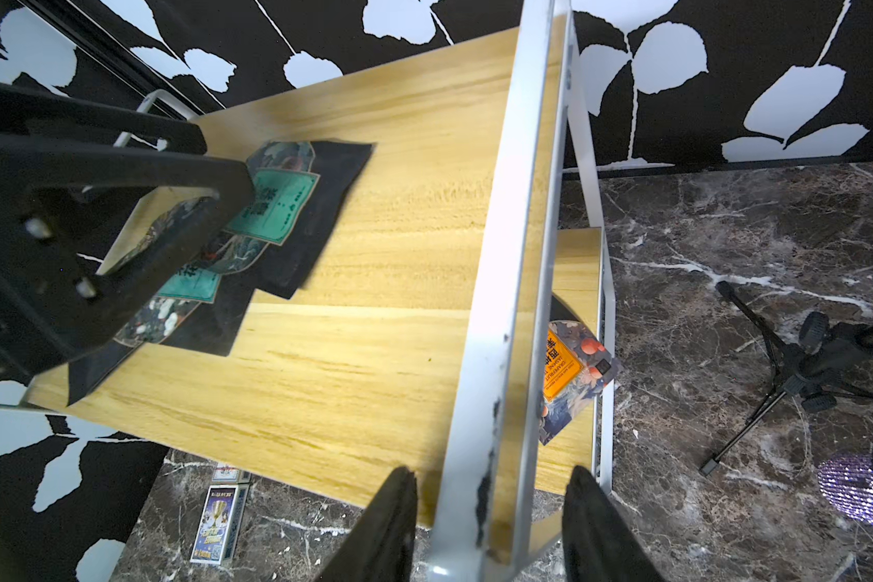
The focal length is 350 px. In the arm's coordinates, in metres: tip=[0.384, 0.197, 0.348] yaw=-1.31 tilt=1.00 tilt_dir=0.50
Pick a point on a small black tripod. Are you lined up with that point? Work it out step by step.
Small black tripod: at (787, 359)
Going straight down, the gripper lands at: (486, 478)
Gap right in the image: about 0.180 m
Gap up in the image: about 0.088 m
Image right, in the arm's axes = (cos(yaw), sin(yaw)) = (cos(-1.31), sin(-1.31)) = (0.258, -0.966)
Image up, in the arm's axes = (-sin(yaw), cos(yaw)) = (0.966, 0.258)
Move = gap right * image right + gap up * image up = 0.180 * (0.258, -0.966) + 0.088 * (0.966, 0.258) = (0.131, -0.151) m
Goal = tip + move = (0.384, 0.197) + (0.131, -0.151) = (0.515, 0.046) m
Distance to move = sqrt(0.131^2 + (-0.151)^2) = 0.200 m
Lined up (within 0.02 m)? 0.200 >= 0.02, so no
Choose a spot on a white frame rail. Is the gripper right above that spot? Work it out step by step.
White frame rail: at (508, 231)
Going straight down, the gripper lands at: (486, 478)
Gap right in the image: about 0.017 m
Gap up in the image: about 0.055 m
Image right, in the arm's axes = (cos(yaw), sin(yaw)) = (cos(-1.31), sin(-1.31)) = (0.258, -0.966)
Image up, in the arm's axes = (-sin(yaw), cos(yaw)) = (0.966, 0.258)
Move = gap right * image right + gap up * image up = 0.017 * (0.258, -0.966) + 0.055 * (0.966, 0.258) = (0.058, -0.002) m
Goal = tip + move = (0.384, 0.197) + (0.058, -0.002) = (0.442, 0.195) m
Distance to move = sqrt(0.058^2 + (-0.002)^2) = 0.058 m
Lined up (within 0.02 m)? 0.058 >= 0.02, so no
